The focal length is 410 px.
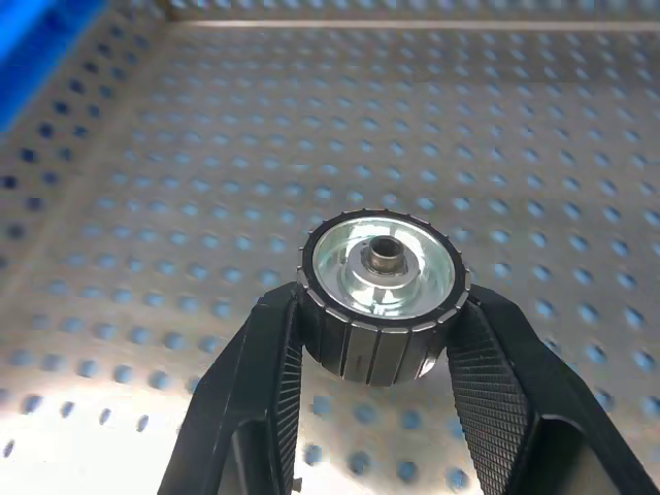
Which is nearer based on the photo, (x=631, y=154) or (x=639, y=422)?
(x=639, y=422)

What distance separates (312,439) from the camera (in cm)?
14.2

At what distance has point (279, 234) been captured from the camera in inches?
7.43

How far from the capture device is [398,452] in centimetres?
13.8

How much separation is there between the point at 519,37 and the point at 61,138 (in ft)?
0.892

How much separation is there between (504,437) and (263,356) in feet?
0.136

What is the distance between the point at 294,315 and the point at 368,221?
0.030 m

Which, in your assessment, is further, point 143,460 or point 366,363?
point 143,460

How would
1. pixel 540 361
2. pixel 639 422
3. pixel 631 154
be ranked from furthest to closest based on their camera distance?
pixel 631 154
pixel 639 422
pixel 540 361

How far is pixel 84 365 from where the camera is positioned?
165 mm

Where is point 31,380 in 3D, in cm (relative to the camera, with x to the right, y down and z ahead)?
(-11.8, 5.4, 16.3)

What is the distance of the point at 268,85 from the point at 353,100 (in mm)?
53

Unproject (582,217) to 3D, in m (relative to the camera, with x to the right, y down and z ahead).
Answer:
(0.117, -0.013, 0.184)

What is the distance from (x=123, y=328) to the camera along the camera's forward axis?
0.562 feet

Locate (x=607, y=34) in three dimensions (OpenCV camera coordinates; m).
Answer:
(0.173, -0.128, 0.245)

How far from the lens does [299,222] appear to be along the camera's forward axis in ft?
0.630

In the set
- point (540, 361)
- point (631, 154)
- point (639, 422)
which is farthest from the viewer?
point (631, 154)

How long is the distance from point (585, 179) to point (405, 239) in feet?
0.480

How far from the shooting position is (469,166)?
20.3 cm

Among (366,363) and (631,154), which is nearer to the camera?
(366,363)

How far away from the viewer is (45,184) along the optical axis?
205 millimetres

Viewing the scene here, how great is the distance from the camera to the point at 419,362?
86 millimetres
